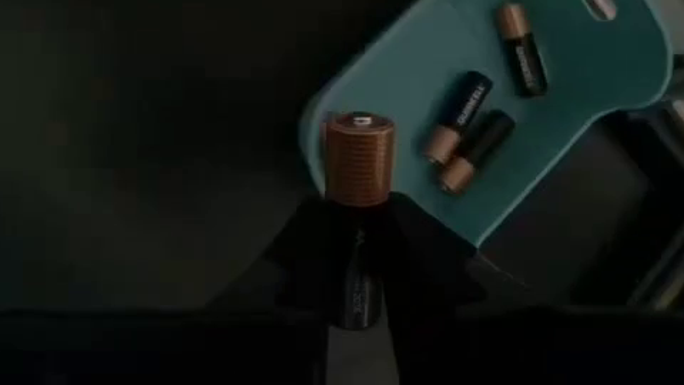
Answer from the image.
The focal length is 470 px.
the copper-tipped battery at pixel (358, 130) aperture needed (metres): 0.014
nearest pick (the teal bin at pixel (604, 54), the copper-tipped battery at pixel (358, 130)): copper-tipped battery
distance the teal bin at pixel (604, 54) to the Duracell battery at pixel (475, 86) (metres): 0.059
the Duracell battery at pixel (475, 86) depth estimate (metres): 0.233
